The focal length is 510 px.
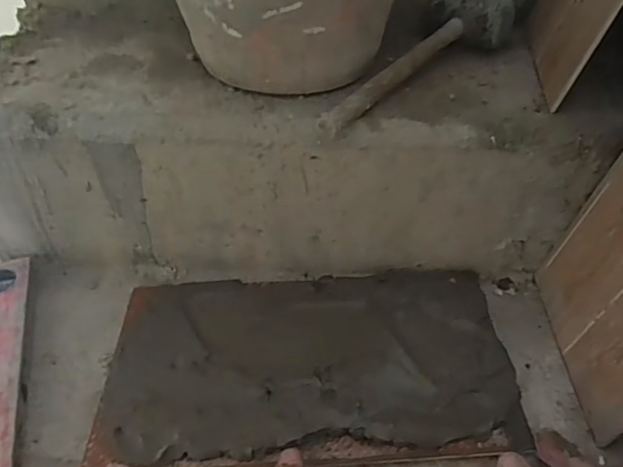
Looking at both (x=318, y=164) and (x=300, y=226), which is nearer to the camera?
(x=318, y=164)

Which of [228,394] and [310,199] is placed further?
[310,199]

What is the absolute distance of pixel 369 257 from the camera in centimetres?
60.0

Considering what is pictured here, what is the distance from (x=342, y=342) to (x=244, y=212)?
0.175 meters

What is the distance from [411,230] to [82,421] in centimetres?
37.7

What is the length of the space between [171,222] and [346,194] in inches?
7.81

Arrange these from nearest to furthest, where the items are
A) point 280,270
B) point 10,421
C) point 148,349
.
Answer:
point 10,421
point 148,349
point 280,270

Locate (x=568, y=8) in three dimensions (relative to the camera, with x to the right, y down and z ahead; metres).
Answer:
(0.265, -0.233, 0.503)

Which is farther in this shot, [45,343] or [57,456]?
[45,343]

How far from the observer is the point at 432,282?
1.855 ft

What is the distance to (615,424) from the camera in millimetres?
431

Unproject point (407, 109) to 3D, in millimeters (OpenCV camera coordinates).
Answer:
(95, -122, 493)

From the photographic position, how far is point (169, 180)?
0.532m

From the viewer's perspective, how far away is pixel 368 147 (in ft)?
1.624

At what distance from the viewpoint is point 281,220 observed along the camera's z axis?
0.564 meters

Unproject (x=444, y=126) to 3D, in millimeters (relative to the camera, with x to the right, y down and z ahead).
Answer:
(131, -105, 486)

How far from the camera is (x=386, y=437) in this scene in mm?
445

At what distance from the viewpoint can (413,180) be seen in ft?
1.695

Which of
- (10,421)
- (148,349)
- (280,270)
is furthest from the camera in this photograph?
(280,270)

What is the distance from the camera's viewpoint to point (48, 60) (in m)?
0.576

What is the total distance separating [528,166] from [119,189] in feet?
1.385

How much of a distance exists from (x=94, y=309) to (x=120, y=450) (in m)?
0.185

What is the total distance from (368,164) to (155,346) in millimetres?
282
